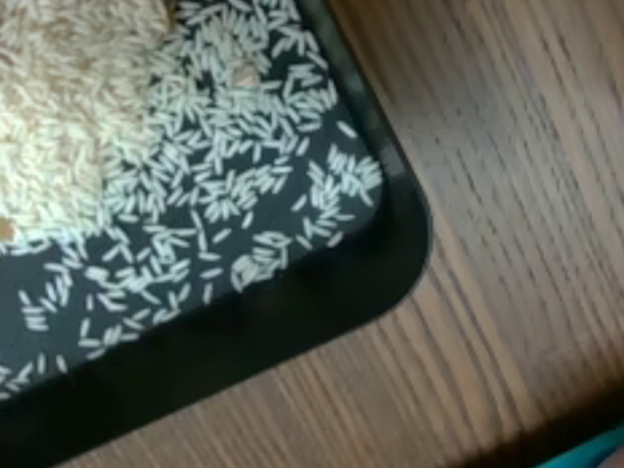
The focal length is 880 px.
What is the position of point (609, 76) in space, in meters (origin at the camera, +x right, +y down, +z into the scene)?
(0.085, -0.045, 0.245)

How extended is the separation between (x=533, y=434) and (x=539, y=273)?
0.06 metres

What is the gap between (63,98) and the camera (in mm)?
236

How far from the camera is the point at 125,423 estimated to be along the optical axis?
10.08 inches

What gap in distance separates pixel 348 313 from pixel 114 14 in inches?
4.05

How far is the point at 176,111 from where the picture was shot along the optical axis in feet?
0.81

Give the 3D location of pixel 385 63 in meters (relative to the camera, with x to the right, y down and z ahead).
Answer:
(0.021, -0.048, 0.246)

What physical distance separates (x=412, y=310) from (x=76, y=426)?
10.6 cm

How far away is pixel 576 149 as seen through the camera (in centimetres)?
25.2

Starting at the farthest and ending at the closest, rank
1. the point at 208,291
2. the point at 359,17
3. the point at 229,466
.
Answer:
the point at 229,466 → the point at 208,291 → the point at 359,17

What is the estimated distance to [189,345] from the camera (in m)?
0.27

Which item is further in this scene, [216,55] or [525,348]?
[525,348]

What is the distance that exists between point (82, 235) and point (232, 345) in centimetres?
5.4

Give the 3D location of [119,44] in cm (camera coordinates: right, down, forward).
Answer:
(-5.1, -5.0, 23.5)

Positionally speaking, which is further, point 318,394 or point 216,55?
point 318,394

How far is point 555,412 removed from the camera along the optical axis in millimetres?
281

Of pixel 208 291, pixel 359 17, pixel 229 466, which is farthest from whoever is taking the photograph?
pixel 229 466

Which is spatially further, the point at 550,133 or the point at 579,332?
the point at 579,332

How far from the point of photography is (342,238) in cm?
25.9

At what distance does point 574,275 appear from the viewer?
0.27m

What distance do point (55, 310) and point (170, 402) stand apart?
0.05m

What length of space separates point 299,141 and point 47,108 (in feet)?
0.23

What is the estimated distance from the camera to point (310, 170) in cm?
25.2
